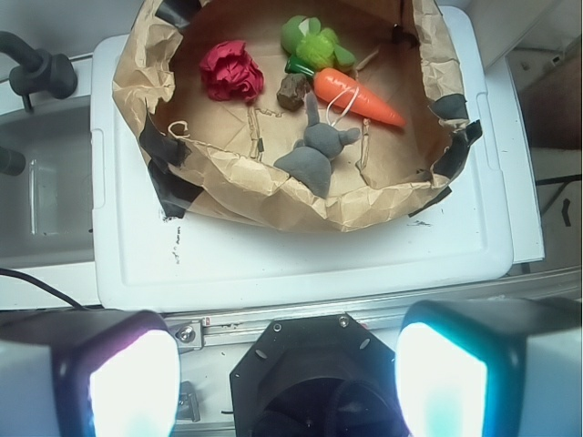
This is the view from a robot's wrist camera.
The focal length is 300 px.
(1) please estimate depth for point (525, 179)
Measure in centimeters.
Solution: 28.2
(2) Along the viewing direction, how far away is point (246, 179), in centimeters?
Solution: 17.3
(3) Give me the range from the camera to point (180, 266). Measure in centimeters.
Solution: 28.8
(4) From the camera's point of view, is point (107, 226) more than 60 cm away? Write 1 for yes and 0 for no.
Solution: 0
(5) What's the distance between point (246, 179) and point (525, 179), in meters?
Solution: 0.287
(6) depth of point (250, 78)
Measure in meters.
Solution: 0.281
